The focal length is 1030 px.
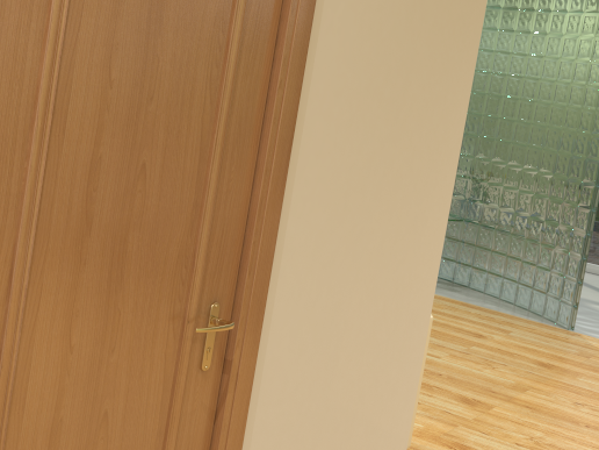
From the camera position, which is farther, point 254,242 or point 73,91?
point 254,242

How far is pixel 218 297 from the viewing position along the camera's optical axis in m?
2.32

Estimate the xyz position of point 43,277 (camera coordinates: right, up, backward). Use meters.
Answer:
(-0.45, -0.09, -1.84)

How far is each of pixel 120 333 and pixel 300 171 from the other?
649mm

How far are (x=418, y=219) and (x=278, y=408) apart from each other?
0.80 meters

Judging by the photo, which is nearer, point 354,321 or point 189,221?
point 189,221

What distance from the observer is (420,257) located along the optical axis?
3.19m

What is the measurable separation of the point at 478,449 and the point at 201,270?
129 inches

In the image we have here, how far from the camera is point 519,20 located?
30.2 ft

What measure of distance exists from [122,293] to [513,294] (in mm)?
7456

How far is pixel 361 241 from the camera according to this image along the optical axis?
283 cm

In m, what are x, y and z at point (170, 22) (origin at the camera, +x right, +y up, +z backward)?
(-0.25, 0.39, -1.98)

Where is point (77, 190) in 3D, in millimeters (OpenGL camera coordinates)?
(-400, 63, -1865)

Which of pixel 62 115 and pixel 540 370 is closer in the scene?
pixel 62 115

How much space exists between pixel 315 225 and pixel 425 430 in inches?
116

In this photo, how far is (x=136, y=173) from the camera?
1.99 meters

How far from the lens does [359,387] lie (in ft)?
9.89

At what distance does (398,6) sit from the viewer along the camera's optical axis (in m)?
2.72

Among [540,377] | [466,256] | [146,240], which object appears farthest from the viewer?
[466,256]

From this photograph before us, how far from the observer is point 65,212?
6.07ft

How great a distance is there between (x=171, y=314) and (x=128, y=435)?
0.85ft

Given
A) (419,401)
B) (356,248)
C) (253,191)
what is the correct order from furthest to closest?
(419,401) → (356,248) → (253,191)

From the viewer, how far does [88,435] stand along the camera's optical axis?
2045mm
